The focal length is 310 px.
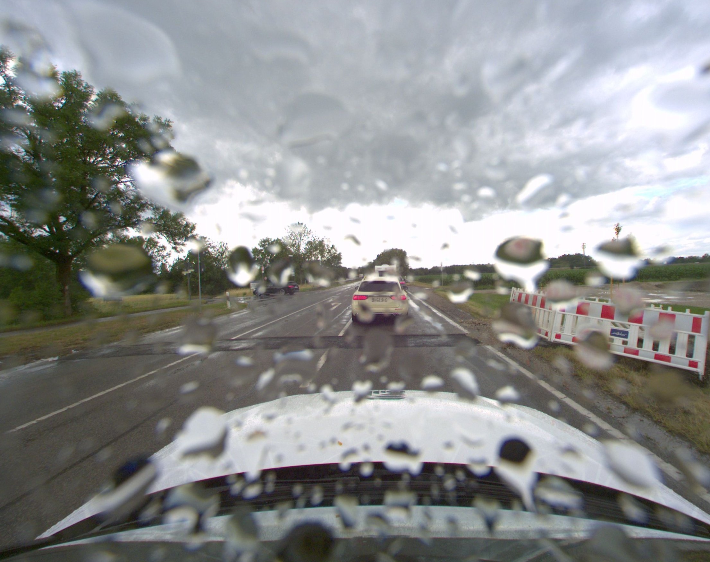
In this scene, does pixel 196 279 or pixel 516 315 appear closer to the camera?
pixel 516 315

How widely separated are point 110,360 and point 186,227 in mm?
16197

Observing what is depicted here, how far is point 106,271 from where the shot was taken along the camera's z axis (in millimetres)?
58103

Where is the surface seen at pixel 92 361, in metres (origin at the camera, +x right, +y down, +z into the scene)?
(-5.26, 1.60, 6.73)

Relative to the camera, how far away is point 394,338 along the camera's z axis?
9.05 metres

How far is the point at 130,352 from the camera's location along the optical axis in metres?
7.36

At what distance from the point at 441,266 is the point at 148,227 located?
22452mm

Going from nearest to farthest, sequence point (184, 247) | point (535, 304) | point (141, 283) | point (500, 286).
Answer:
1. point (535, 304)
2. point (184, 247)
3. point (500, 286)
4. point (141, 283)

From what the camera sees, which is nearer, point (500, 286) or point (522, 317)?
point (522, 317)

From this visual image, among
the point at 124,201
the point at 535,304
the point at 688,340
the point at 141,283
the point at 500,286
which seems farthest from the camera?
the point at 141,283

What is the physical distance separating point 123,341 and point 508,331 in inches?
405

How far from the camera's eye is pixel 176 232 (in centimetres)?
2157

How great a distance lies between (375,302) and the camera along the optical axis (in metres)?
9.27

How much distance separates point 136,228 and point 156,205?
2505mm

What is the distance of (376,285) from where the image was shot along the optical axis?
9298 millimetres

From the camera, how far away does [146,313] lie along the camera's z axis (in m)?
19.1

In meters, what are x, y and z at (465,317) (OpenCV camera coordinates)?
(4.08, 1.31, 11.12)

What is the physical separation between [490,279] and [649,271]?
22.4 metres

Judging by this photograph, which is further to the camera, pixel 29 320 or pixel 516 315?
pixel 29 320

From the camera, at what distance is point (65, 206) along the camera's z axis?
615 inches

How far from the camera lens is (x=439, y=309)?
13.2 metres

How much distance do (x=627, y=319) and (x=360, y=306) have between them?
6.22 m

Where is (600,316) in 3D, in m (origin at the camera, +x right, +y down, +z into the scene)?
(4.71, 0.68, 5.64)
